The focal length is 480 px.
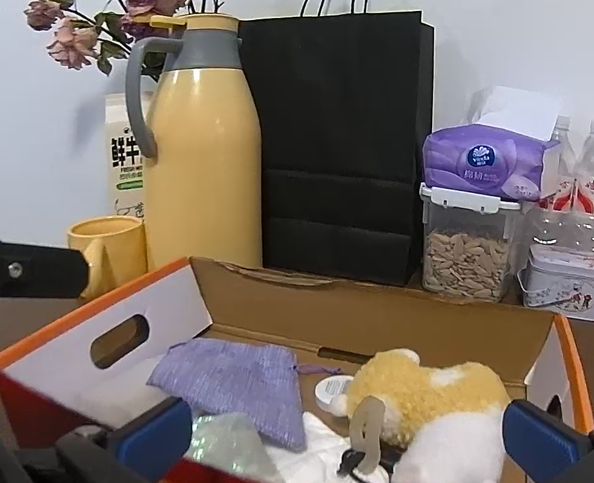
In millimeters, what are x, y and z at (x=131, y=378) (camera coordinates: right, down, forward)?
(-107, 84, 284)

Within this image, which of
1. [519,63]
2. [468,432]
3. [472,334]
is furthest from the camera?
[519,63]

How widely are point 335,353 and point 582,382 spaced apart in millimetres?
217

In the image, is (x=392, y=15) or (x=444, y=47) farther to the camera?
(x=444, y=47)

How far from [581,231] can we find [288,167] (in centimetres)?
38.0

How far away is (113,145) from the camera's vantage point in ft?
2.01

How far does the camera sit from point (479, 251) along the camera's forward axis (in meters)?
0.50

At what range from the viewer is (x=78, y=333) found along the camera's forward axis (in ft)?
1.02

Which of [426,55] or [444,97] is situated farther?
[444,97]

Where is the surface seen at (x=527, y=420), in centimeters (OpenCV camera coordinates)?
(5.9, 4.6, 10.7)

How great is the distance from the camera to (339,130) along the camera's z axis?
22.23 inches

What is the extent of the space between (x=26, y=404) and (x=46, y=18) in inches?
25.26

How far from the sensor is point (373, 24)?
1.677ft

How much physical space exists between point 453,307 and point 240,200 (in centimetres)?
26.5

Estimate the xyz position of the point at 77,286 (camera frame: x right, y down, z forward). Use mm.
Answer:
(-87, 16, 175)

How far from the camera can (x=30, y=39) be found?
2.961 ft

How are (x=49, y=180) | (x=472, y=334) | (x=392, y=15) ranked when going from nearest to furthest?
(x=472, y=334), (x=392, y=15), (x=49, y=180)

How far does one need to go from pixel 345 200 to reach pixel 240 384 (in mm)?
325

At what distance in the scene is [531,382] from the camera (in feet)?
1.07

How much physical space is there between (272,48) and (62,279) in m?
0.49

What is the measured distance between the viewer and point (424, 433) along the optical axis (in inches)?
9.23

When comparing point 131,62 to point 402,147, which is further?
point 402,147

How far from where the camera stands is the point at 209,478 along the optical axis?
178 mm
